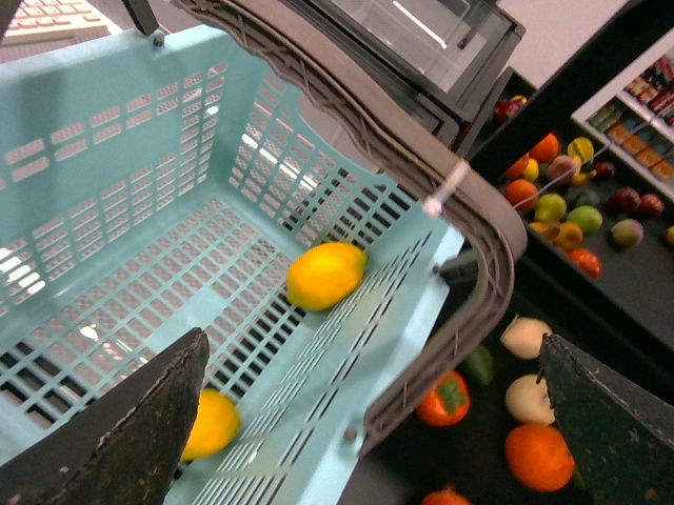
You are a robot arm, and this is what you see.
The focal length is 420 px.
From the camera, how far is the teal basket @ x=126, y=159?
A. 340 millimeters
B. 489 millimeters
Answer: A
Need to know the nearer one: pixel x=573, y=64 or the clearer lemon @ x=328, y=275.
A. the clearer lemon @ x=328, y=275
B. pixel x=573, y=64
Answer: A
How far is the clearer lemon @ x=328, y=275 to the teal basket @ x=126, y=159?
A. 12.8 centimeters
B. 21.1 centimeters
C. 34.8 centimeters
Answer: B
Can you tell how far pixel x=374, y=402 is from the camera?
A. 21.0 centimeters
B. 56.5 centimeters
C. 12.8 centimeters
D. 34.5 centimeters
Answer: A
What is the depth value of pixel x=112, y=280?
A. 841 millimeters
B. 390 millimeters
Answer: B
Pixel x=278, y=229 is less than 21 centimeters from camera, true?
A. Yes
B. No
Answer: B
